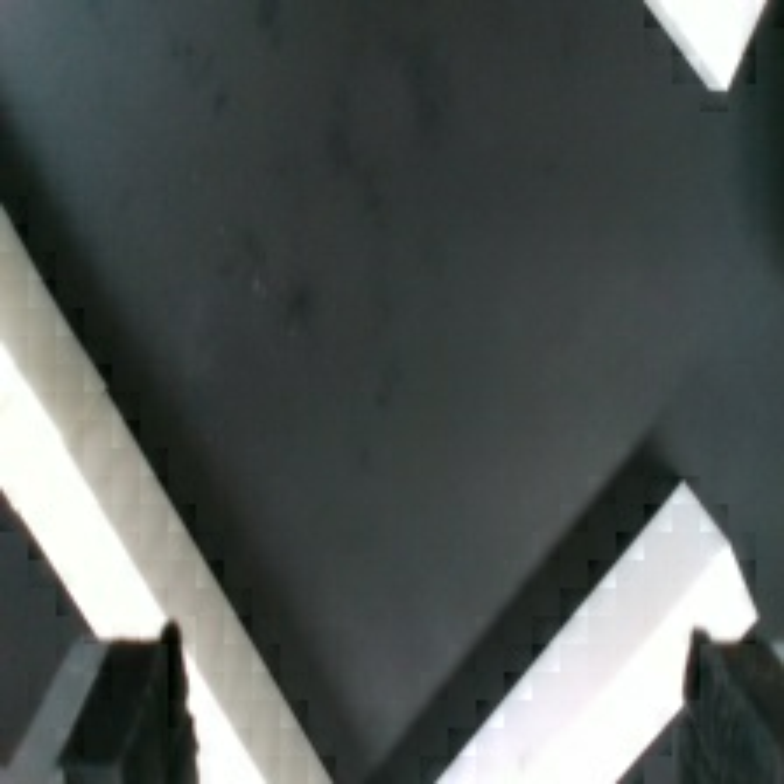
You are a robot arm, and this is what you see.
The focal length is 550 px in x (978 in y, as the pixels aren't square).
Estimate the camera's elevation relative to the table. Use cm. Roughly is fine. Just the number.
19
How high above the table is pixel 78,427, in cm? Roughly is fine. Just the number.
2
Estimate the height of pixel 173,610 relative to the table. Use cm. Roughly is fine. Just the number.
3
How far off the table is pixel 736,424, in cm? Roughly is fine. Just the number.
0
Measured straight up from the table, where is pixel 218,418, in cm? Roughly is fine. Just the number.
0
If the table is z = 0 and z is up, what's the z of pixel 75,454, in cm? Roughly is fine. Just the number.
3
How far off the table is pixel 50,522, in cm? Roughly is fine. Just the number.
3
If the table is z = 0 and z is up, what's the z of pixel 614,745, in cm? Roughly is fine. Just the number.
3
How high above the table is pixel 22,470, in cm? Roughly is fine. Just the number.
3
